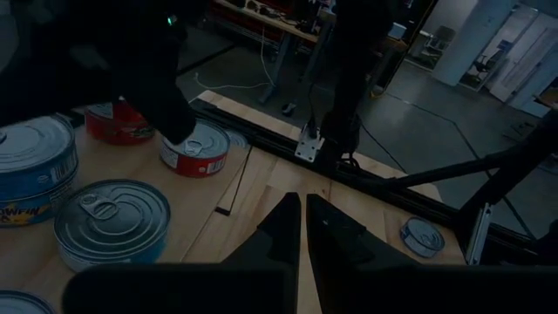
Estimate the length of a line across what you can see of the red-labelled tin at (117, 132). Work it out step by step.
True size ≈ 2.9 cm
Edges: (116, 144), (120, 121)
Apparent size = √((120 - 116)² + (144 - 121)²) = 23 px
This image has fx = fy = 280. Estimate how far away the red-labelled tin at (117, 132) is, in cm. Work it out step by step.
Depth = focal length · true size / apparent size = 280 · 2.9 / 23 = 35.3 cm
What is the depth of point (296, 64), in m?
3.759
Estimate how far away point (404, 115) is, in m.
3.987
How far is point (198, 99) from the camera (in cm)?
77.5
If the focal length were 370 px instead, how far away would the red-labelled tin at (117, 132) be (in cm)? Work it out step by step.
Depth = focal length · true size / apparent size = 370 · 2.9 / 23 = 46.7 cm
